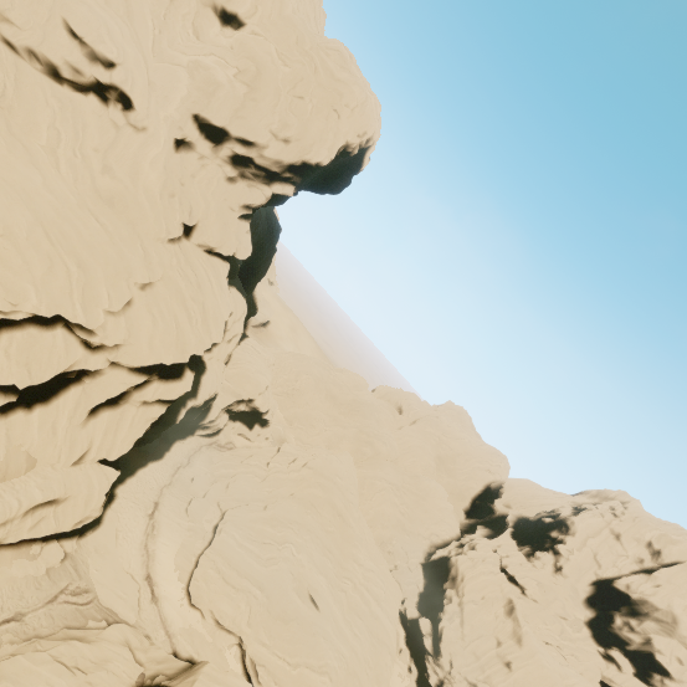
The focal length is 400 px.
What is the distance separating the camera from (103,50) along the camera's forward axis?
2491 cm

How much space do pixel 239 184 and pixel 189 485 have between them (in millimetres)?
33369

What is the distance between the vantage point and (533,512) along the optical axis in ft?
241

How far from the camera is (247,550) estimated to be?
3967 centimetres

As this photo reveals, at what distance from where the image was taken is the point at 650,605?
158 ft

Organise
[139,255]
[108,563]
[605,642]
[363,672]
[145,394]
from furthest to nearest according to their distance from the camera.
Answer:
[605,642] → [363,672] → [108,563] → [145,394] → [139,255]

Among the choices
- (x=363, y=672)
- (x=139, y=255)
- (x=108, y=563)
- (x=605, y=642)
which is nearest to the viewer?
(x=139, y=255)

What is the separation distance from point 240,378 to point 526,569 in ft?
158

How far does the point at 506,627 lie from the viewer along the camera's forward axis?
173 feet

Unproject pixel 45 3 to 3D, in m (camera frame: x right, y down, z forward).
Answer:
(-18.06, -20.73, 23.88)

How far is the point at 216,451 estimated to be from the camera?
5621cm

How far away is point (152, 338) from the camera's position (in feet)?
92.1

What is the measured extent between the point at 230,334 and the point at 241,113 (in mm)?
22799

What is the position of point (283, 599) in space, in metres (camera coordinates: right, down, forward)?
(-5.43, 23.67, 38.72)

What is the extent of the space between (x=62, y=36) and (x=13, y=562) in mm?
32932

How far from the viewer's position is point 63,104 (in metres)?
25.8

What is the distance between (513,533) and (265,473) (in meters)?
42.5

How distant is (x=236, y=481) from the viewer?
48555 mm

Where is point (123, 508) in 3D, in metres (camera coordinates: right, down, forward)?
(-19.94, 14.93, 38.19)

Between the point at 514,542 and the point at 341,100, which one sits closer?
the point at 341,100

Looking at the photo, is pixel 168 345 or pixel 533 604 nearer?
pixel 168 345

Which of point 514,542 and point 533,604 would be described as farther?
point 514,542

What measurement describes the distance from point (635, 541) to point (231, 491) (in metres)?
51.7
